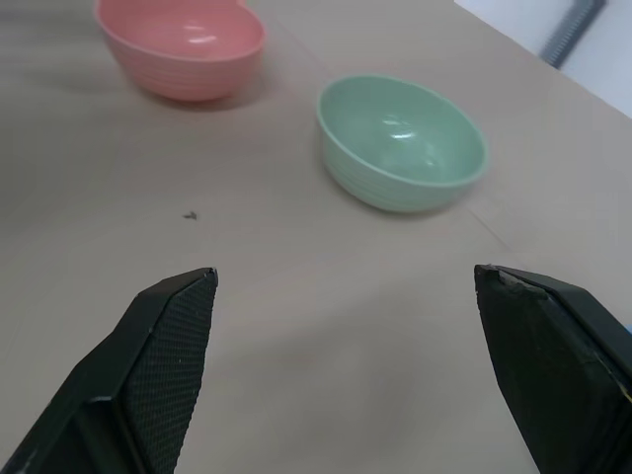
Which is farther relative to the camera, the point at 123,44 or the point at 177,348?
the point at 123,44

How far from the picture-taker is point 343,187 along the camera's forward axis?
11.61 inches

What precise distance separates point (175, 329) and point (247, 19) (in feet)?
1.207

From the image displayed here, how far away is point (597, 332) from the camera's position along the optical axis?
6.2 cm

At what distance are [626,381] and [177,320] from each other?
2.91 inches

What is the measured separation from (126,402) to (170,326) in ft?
0.054

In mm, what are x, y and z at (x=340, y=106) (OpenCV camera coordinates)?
(24, -106, 316)

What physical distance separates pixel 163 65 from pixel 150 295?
0.258 meters

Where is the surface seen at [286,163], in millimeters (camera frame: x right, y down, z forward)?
(-20, -60, 320)

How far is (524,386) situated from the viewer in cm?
7.6

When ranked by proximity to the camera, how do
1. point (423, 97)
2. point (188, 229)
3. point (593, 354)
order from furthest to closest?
point (423, 97) > point (188, 229) > point (593, 354)

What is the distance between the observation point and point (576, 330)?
0.064 meters

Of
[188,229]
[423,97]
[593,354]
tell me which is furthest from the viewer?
[423,97]

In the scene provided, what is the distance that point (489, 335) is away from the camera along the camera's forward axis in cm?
9.3

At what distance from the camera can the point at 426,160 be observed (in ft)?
1.142

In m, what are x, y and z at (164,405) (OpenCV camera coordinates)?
(-0.026, 0.029, 0.067)

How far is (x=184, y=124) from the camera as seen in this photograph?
0.320m

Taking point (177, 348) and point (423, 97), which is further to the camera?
point (423, 97)

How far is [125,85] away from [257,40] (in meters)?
0.123

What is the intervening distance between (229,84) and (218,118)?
0.032 m

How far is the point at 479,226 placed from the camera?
33.0 centimetres

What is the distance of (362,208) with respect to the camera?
0.308m

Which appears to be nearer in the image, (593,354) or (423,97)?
(593,354)
